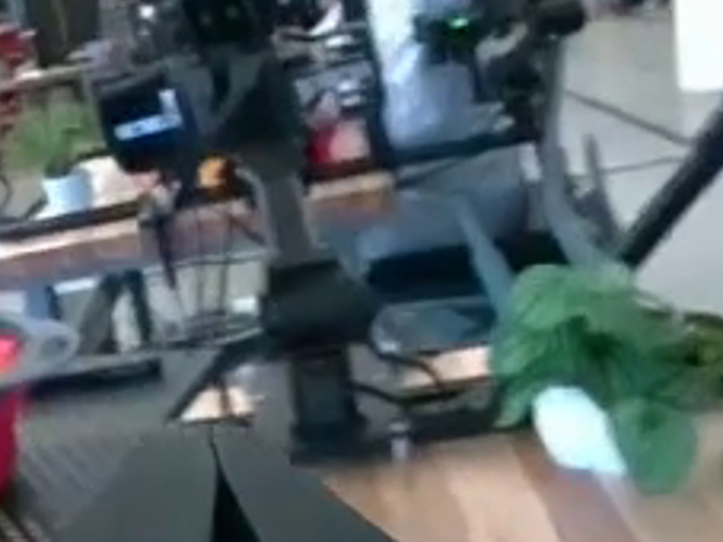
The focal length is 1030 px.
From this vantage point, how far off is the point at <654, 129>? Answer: 491.5 cm or so.
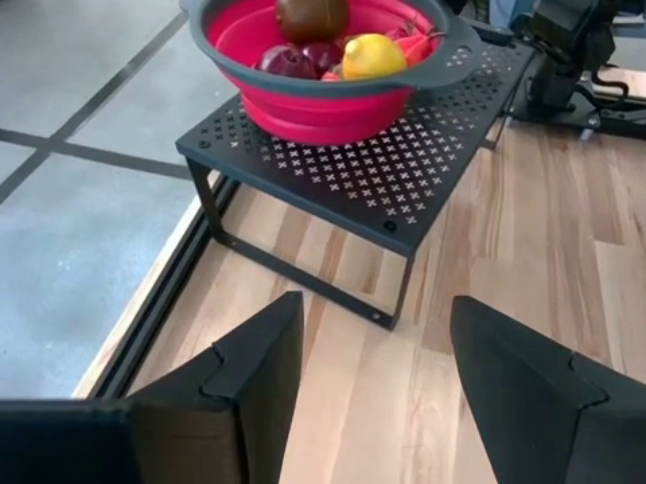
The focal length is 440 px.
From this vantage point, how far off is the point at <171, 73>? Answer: 229.7 cm or so.
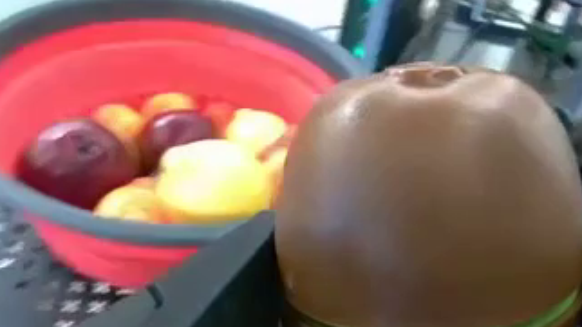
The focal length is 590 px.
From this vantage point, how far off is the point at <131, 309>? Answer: 7.2 cm or so.
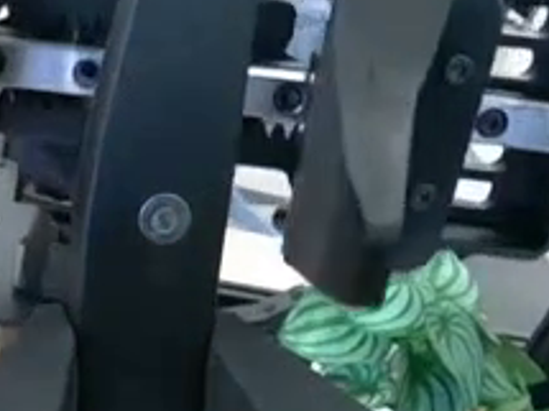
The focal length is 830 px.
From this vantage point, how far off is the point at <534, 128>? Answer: 18.2 cm or so.
